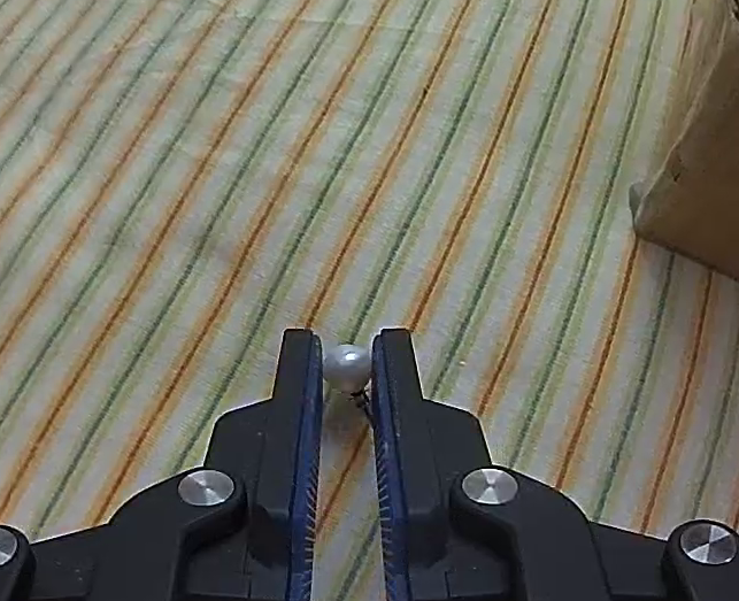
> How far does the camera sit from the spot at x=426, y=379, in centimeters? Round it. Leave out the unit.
13
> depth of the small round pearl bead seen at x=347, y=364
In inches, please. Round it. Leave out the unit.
5
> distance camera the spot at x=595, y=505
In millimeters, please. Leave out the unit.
123
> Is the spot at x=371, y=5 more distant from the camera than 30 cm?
No
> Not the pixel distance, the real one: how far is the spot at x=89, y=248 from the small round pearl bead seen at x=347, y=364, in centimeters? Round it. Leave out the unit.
6
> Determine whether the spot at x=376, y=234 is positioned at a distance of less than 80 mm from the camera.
No
